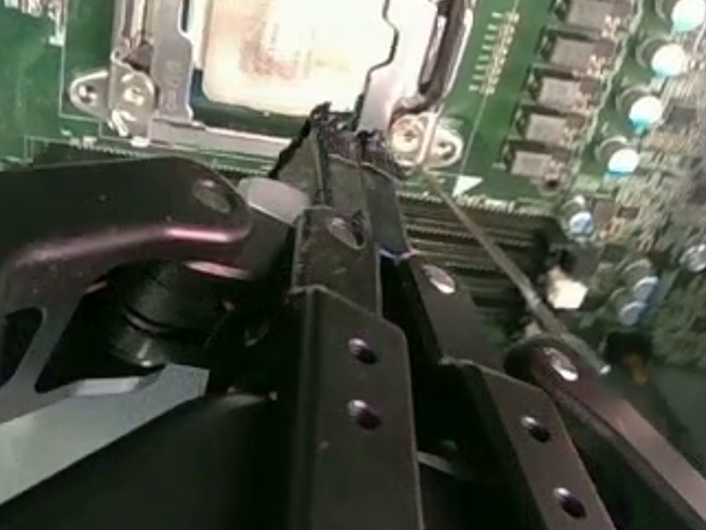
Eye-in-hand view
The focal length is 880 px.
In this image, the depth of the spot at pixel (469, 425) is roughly 97 mm.
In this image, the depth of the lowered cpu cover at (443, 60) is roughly 214 mm.
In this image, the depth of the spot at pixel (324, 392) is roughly 83 mm.
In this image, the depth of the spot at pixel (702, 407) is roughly 273 mm.
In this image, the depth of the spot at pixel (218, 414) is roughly 84 mm.
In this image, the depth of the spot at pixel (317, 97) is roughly 214 mm.
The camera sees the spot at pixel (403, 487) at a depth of 77 mm.
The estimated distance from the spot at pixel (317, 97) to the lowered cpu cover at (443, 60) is 32 mm.
